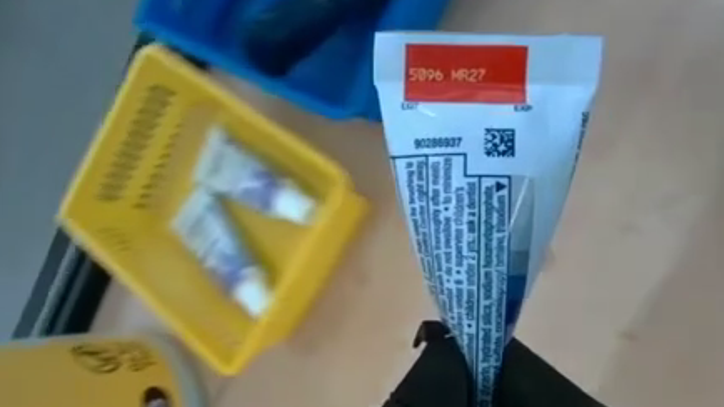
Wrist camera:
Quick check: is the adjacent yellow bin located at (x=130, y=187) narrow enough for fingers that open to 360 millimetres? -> yes
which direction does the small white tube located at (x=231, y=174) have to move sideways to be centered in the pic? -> right
